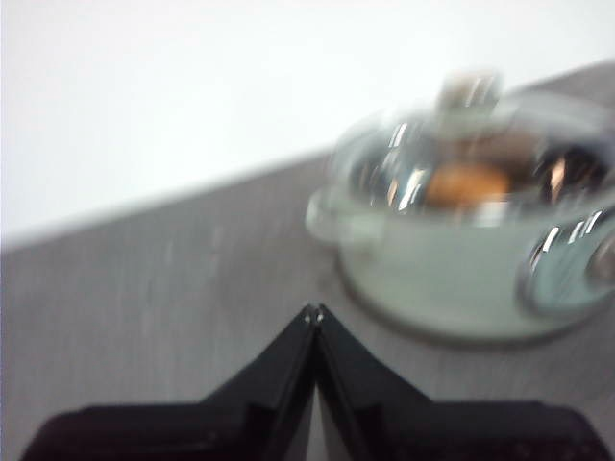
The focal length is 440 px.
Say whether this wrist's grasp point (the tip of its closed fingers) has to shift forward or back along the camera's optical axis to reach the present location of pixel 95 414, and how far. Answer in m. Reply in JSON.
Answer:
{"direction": "back", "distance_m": 0.076}

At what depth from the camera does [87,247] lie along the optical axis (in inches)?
26.77

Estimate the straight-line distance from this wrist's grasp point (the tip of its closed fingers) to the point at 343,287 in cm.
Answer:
35.1

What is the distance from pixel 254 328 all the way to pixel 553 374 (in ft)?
0.885

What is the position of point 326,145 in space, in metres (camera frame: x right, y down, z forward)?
(0.022, -0.163, 0.829)

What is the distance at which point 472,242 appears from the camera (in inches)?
11.25

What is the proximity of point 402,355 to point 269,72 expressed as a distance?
536mm

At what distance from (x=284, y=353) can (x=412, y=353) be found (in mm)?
299

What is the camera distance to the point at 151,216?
0.739 m

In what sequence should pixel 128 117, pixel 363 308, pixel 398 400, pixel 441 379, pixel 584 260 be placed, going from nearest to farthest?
1. pixel 398 400
2. pixel 584 260
3. pixel 441 379
4. pixel 363 308
5. pixel 128 117

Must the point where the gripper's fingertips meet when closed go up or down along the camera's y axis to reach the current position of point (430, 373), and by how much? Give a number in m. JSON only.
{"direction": "down", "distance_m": 0.088}

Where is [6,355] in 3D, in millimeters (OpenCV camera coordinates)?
(-342, 139, 485)

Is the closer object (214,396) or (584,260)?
(214,396)

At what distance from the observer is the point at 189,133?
2.381 ft

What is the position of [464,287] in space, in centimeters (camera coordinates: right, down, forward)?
(10.4, 3.9, 30.3)

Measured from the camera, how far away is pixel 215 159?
2.503 ft

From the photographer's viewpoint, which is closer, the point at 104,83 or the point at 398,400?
the point at 398,400

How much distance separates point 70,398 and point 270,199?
1.327 feet

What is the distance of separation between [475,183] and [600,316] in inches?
6.12

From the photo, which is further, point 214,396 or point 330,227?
point 330,227

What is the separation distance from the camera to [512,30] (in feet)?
2.802

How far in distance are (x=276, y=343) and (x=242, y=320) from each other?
373mm

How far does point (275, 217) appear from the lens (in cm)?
66.1

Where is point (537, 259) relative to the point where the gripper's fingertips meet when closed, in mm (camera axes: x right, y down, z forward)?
(144, -8, 151)

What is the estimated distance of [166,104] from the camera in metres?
0.691

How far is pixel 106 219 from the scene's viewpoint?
2.424ft

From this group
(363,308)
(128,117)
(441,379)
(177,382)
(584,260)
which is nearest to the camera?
(584,260)
